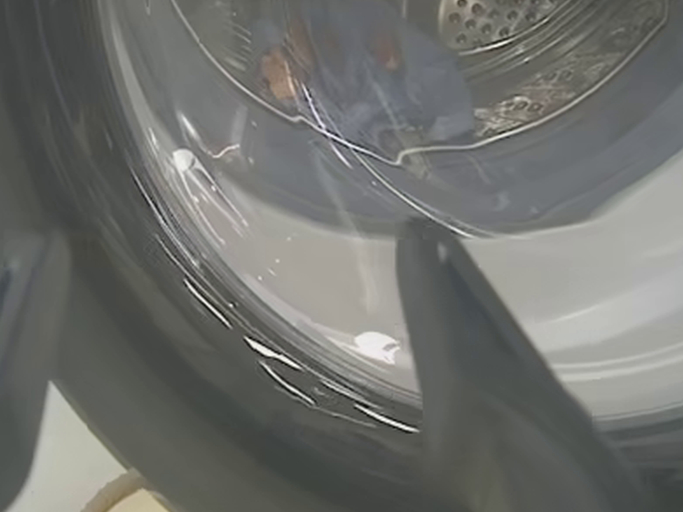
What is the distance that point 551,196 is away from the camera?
46.5 cm

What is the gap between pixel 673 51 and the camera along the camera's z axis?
0.42 metres

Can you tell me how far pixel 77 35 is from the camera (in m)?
0.36

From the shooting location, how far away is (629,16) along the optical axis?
40.9 centimetres

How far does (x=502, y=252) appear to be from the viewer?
476 millimetres

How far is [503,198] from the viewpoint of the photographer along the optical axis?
466 mm

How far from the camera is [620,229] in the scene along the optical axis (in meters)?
0.47
